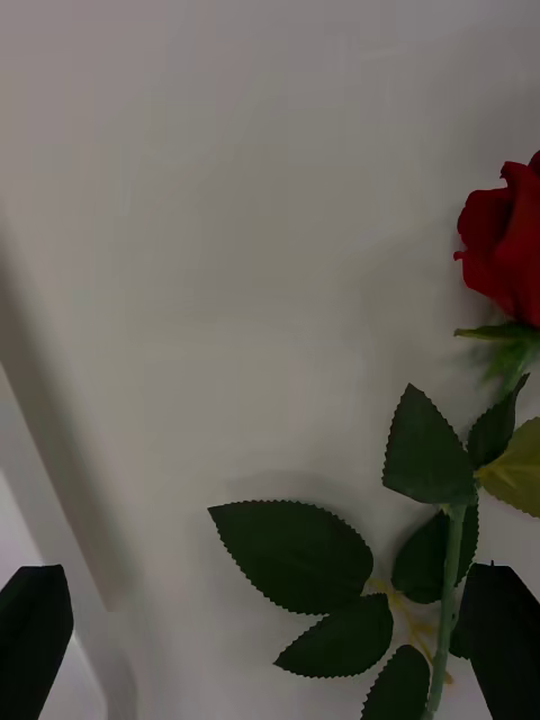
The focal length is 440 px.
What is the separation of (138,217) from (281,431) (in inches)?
4.45

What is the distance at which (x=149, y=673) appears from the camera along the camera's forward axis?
0.22 metres

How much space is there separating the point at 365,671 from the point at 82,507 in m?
0.16

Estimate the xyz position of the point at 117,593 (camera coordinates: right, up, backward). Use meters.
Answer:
(-0.073, -0.113, -0.212)

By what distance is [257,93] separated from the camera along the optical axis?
18.2cm

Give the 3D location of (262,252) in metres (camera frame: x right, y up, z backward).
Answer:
(-0.002, 0.047, -0.191)

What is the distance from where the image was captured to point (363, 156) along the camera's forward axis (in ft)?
0.61

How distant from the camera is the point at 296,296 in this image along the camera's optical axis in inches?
7.65

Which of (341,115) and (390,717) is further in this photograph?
(390,717)

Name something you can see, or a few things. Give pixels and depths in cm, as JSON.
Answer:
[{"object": "bloom", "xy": [505, 253], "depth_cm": 14.8}]

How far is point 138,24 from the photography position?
17.8 cm

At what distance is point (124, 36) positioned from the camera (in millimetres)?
178

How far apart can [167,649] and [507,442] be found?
0.19m

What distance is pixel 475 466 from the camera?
7.90 inches

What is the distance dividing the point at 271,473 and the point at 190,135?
0.500 ft

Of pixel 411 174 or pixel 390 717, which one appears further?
pixel 390 717

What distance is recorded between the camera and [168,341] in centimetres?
19.6
